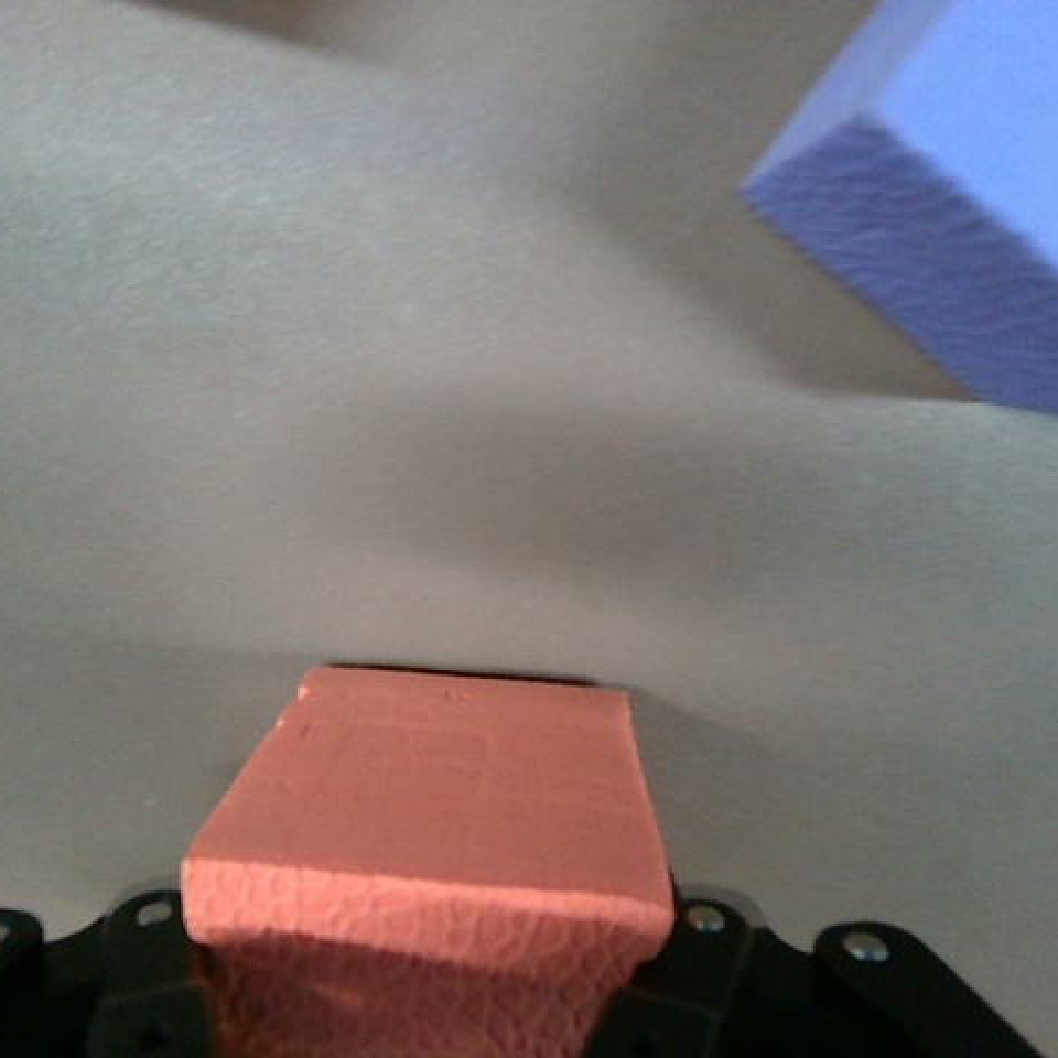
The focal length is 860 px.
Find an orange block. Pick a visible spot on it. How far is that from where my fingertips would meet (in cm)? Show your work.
Where the fingertips would meet: pixel (451, 861), depth ≈ 16.4 cm
Orange block: pixel (426, 871), depth ≈ 10.1 cm
Forward = object depth − fingertip depth = 10.1 − 16.4 = -6.3 cm
Right of the fingertips ≈ 0.1 cm
Down from the fingertips ≈ -2.3 cm
Total distance = √(forward² + right² + down²) = √((-6.3)² + 0.1² + (-2.3)²) = 6.7 cm
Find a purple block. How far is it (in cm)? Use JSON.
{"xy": [990, 164], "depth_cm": 8.8}
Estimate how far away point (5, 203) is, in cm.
14.7
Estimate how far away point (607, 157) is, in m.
0.144
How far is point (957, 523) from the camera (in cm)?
15.8
